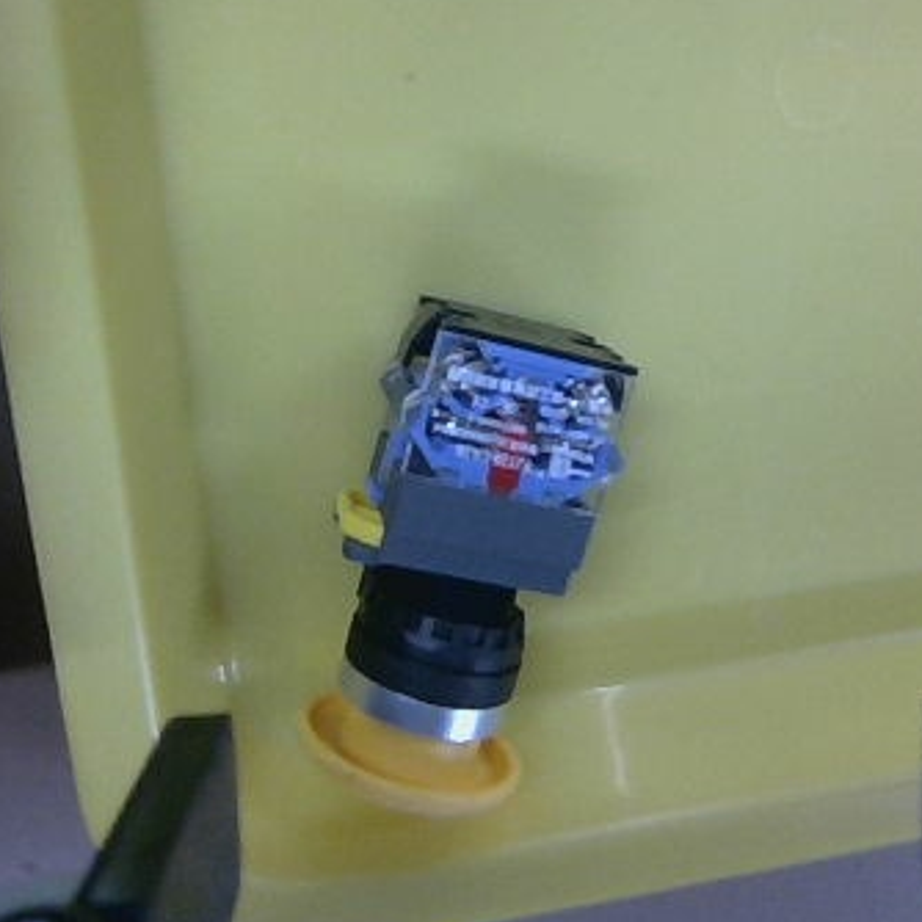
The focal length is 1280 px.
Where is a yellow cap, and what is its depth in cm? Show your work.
Location: (415, 774)
Endpoints: (303, 735), (511, 790)
Size in the image = √((511 - 303)² + (790 - 735)²) = 215 px
True size ≈ 3.7 cm
Depth = focal length · true size / size in the image = 1280 · 3.7 / 215 = 22.0 cm
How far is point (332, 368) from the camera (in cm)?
22.0
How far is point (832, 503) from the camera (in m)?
0.241
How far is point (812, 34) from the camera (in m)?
0.223
